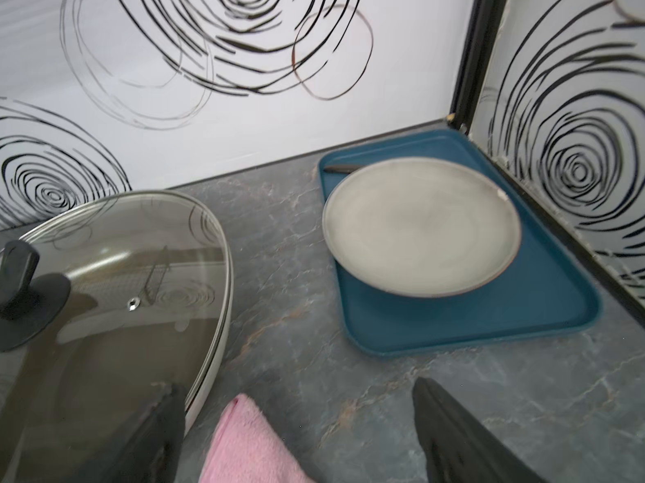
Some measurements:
Please say distance from gripper finger tip until the cloth at (248, 456).
[1] 13.9 cm
[2] 9.2 cm
[3] 6.1 cm
[4] 4.1 cm

1

